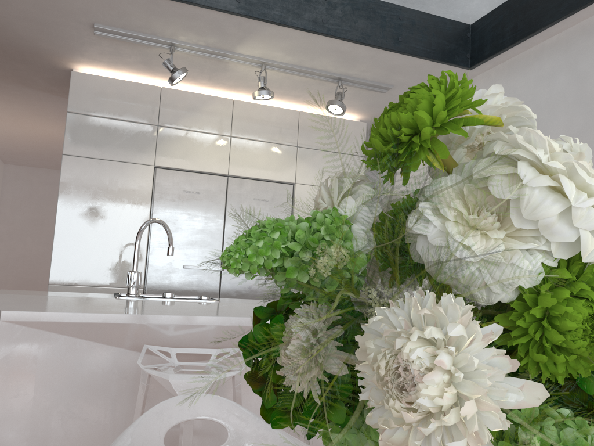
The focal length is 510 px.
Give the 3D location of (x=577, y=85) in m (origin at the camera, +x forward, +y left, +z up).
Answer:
(2.78, -1.52, 0.74)

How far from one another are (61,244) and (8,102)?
1969 mm

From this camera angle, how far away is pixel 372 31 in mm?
3194

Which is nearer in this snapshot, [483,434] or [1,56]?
[483,434]

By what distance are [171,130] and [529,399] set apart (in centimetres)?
393

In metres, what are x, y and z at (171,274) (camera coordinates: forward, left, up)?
(3.85, 0.94, -0.38)

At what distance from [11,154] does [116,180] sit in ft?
13.4

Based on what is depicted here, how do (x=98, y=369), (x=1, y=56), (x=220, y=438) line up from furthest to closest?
1. (x=1, y=56)
2. (x=220, y=438)
3. (x=98, y=369)

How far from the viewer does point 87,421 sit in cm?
187

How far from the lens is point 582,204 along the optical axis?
263 millimetres

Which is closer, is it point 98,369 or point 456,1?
point 98,369

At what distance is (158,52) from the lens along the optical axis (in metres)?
3.48

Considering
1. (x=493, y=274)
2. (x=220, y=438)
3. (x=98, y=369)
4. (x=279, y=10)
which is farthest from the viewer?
(x=279, y=10)

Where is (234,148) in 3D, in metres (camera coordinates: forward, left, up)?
(4.09, 0.50, 0.59)

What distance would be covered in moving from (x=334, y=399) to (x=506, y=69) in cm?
341

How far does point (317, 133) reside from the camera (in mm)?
4353

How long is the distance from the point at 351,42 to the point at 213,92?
1434mm

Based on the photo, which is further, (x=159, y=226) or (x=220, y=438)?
(x=159, y=226)

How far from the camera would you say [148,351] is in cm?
199

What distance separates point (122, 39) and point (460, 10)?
216cm

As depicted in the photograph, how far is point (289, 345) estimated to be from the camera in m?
0.31

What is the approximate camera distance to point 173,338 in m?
1.99

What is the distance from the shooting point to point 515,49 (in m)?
3.16
